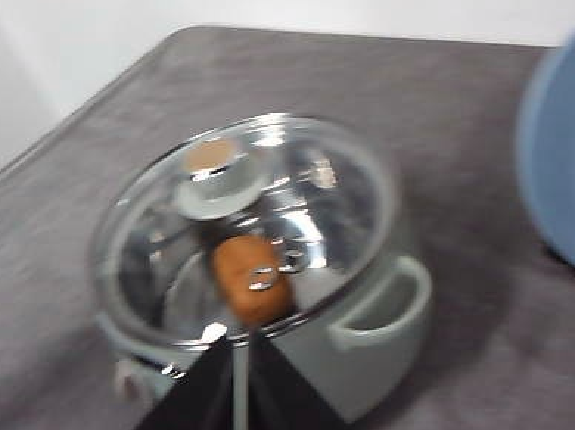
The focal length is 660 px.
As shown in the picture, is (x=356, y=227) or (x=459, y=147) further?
(x=459, y=147)

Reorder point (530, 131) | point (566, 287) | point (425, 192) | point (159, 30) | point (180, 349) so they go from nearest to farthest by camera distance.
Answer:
point (180, 349), point (530, 131), point (566, 287), point (425, 192), point (159, 30)

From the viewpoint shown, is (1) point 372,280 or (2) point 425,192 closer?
(1) point 372,280

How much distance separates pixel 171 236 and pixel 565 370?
315mm

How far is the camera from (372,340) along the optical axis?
1.337 ft

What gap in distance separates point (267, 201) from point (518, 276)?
0.697 feet

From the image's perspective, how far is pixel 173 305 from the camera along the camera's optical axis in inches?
21.97

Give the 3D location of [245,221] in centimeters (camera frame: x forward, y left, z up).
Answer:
(57.6, 3.6, -0.6)

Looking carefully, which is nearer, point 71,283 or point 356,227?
point 356,227

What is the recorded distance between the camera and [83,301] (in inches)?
26.61

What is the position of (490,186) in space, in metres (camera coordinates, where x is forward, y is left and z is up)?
(0.638, -0.188, 0.027)

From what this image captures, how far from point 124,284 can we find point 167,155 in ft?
0.40

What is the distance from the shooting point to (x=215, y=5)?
1.07 metres

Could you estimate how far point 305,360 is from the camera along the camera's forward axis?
16.44 inches

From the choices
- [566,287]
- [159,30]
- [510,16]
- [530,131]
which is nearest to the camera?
[530,131]

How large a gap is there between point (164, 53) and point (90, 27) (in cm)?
35.3

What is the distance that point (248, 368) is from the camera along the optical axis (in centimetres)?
11.3

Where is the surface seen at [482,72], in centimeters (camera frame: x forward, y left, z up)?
(77.5, -22.1, 16.2)

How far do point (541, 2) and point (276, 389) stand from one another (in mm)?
762

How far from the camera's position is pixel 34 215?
2.687 ft

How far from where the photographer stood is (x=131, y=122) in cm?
92.4

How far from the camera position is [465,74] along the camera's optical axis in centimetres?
78.2

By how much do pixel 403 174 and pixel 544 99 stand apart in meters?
0.24
